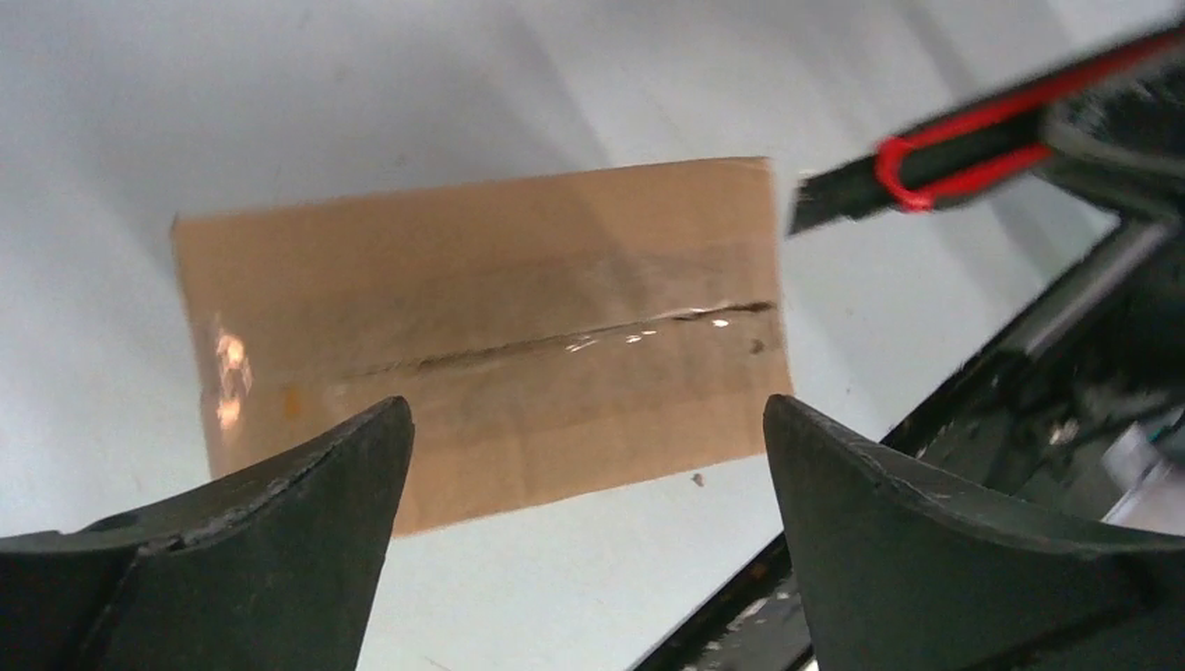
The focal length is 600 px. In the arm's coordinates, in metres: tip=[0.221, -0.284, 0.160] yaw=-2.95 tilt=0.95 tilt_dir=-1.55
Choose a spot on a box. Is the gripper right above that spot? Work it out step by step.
Box: pixel (549, 304)
Spot straight below the gripper: (561, 401)
Offset right in the image ≈ -0.004 m
Offset up in the image ≈ 0.029 m
Image right, in the arm's axes = (cos(yaw), sin(yaw)) = (cos(-2.95), sin(-2.95)) = (-0.982, -0.190)
Image up, in the arm's axes = (-sin(yaw), cos(yaw)) = (0.190, -0.982)
Move = offset right · image right + offset up · image up = -0.004 · (-0.982, -0.190) + 0.029 · (0.190, -0.982) = (0.009, -0.028) m
Goal = tip + move = (0.221, -0.284) + (0.009, -0.028) = (0.230, -0.312) m
Length of the move = √(0.009² + (-0.028)²) = 0.029 m
Lined up (within 0.02 m)? 0.029 ≥ 0.02, so no
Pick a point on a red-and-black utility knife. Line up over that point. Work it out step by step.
Red-and-black utility knife: pixel (935, 164)
Spot straight below the gripper: (561, 401)
Offset right in the image ≈ 0.120 m
Offset up in the image ≈ 0.076 m
Image right, in the arm's axes = (cos(yaw), sin(yaw)) = (cos(-2.95), sin(-2.95)) = (-0.982, -0.190)
Image up, in the arm's axes = (-sin(yaw), cos(yaw)) = (0.190, -0.982)
Move = offset right · image right + offset up · image up = 0.120 · (-0.982, -0.190) + 0.076 · (0.190, -0.982) = (-0.103, -0.097) m
Goal = tip + move = (0.221, -0.284) + (-0.103, -0.097) = (0.118, -0.381) m
Length of the move = √((-0.103)² + (-0.097)²) = 0.141 m
Lined up already (within 0.02 m)? 0.141 ≥ 0.02, so no
